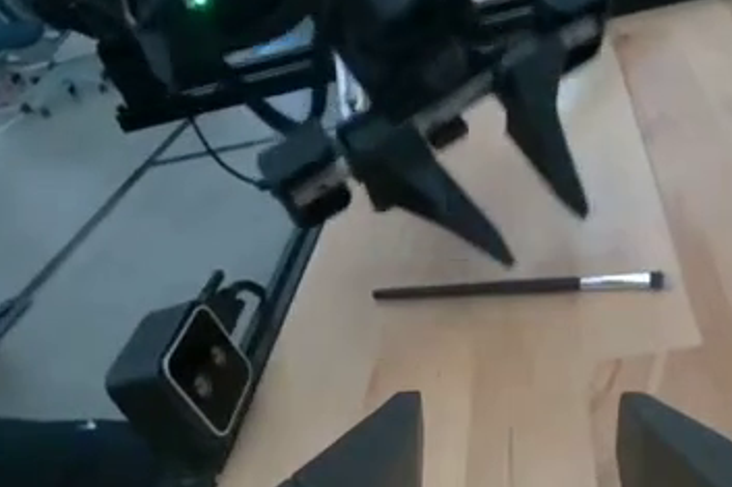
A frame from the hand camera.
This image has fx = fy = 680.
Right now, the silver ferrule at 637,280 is 20 cm from the gripper tips.
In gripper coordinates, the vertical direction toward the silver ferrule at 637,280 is down.
